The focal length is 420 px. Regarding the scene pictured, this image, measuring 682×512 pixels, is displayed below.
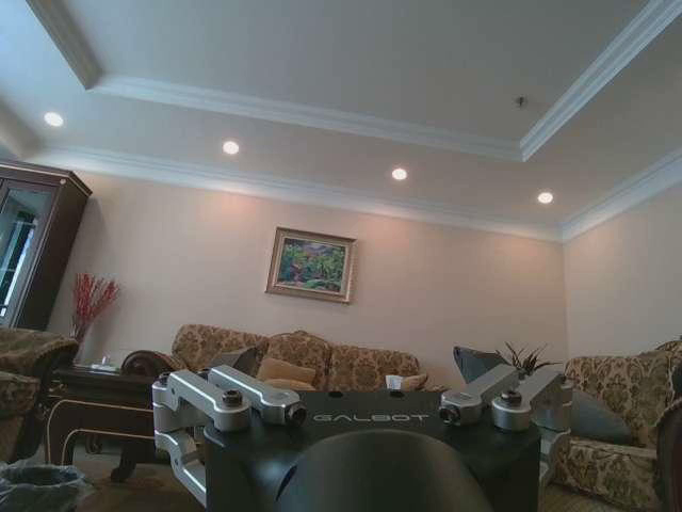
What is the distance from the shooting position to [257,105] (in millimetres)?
3222

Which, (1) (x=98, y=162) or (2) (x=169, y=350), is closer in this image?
(2) (x=169, y=350)

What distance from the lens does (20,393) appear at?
1.83 metres

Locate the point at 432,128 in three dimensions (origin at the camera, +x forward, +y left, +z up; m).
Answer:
(3.326, -0.757, 1.039)

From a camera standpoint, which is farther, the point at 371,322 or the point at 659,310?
the point at 371,322

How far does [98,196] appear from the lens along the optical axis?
3.92 m

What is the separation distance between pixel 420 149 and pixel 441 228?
1.09 m

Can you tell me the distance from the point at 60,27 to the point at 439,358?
3.82m

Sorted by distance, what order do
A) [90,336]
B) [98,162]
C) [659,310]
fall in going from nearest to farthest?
[659,310] < [90,336] < [98,162]

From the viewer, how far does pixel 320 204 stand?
4.17 m

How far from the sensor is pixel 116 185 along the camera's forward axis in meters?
3.97

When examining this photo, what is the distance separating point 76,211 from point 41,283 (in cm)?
71.9

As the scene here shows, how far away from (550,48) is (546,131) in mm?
741

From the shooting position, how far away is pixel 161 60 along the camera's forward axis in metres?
2.92

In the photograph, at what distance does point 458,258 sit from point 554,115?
1617 millimetres

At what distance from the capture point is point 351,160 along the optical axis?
3.69m

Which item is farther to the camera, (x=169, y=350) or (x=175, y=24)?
(x=169, y=350)

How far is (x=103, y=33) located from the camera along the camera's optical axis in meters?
2.74

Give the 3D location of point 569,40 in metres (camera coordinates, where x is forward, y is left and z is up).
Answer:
(2.389, -1.341, 1.264)

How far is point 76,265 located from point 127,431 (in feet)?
9.12

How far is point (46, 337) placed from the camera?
2161mm

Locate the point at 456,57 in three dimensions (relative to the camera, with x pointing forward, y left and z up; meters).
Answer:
(2.604, -0.749, 1.266)

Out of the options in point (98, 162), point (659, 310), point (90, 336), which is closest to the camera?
point (659, 310)
